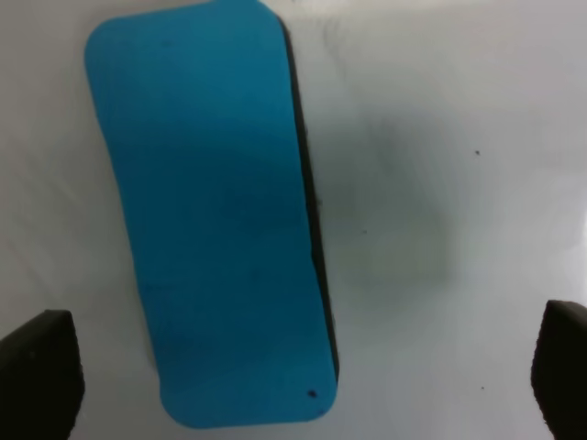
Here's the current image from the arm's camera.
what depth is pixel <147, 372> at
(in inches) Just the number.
7
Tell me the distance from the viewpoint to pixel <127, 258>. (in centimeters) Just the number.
18
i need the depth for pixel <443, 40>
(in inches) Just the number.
6
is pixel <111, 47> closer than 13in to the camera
Yes
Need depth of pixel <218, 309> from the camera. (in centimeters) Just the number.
16
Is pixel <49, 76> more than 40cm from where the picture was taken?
No
